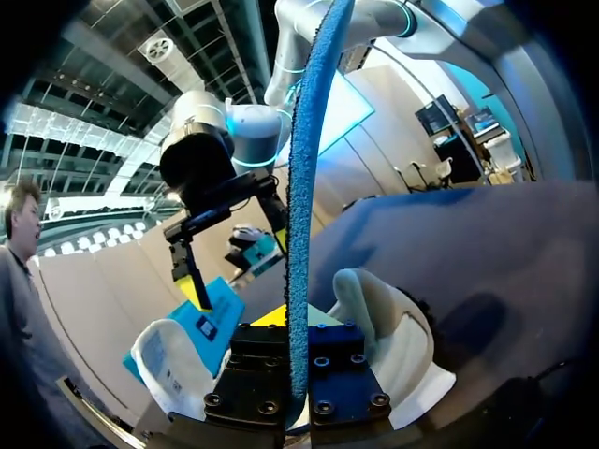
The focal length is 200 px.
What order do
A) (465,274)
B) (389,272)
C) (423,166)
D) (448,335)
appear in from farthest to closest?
(423,166), (389,272), (465,274), (448,335)

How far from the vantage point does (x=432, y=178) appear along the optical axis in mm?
1586

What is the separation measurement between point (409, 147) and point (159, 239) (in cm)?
328.7

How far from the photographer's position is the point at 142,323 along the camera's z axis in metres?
1.357

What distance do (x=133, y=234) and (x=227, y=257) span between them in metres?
5.283

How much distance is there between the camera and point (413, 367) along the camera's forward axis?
0.079 meters

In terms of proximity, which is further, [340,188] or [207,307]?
[340,188]

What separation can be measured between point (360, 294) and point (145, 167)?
6177 millimetres

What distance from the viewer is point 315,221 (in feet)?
7.249

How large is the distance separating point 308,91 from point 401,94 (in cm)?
274.7

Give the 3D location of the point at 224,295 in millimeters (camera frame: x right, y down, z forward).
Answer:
(-232, 208, 572)

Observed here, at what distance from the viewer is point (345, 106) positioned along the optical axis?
4.678 ft

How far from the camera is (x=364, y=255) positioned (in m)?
0.400

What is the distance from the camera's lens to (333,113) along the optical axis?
4.976 ft

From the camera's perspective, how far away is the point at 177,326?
110 mm

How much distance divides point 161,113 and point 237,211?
133.12 inches

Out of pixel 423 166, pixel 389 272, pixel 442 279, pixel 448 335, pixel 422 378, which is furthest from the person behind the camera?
pixel 423 166

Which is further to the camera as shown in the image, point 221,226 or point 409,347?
point 221,226

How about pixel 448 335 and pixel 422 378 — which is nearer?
pixel 422 378

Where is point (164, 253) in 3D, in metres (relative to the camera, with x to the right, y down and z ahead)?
(-1.691, 0.312, 2.088)

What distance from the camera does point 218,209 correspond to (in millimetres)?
197

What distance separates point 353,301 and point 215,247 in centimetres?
256.3

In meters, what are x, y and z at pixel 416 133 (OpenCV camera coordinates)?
(1.434, -1.167, 1.888)
